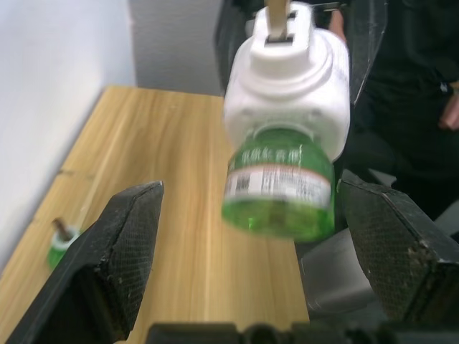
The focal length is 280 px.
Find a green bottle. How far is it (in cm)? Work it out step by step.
Position in the image: (280, 189)
Endpoints: (228, 175), (334, 190)
Apparent size = sqrt((334 - 228)**2 + (190 - 175)**2) = 107 px
Real size ~ 3.7 cm
Distance = focal length * real size / apparent size = 280 * 3.7 / 107 = 9.7 cm
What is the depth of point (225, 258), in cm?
30.2
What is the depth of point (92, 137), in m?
0.400
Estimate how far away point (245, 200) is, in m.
0.093
